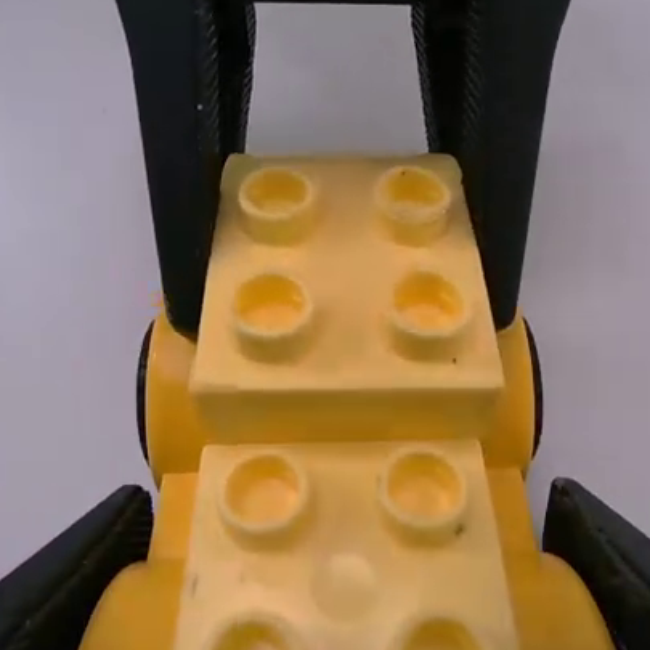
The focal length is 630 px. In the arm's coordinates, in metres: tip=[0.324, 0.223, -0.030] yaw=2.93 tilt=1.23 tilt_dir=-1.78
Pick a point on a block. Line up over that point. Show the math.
Block: pixel (337, 554)
Going straight down, the gripper lands at: (346, 518)
Error right in the picture ~ -0.002 m
Error up in the picture ~ -0.017 m
Picture right, in the arm's axes = (cos(yaw), sin(yaw)) = (cos(2.93), sin(2.93)) = (-0.978, 0.210)
Picture up, in the arm's axes = (-sin(yaw), cos(yaw)) = (-0.210, -0.978)
Move = error right * picture right + error up * picture up = -0.002 * (-0.978, 0.210) + (-0.017) * (-0.210, -0.978) = (0.006, 0.016) m
Target = tip + move = (0.324, 0.223) + (0.006, 0.016) = (0.330, 0.239) m
Distance to move = sqrt(0.006**2 + 0.016**2) = 0.017 m
Lined up to begin with (within 0.02 m)? 0.017 < 0.02, so yes
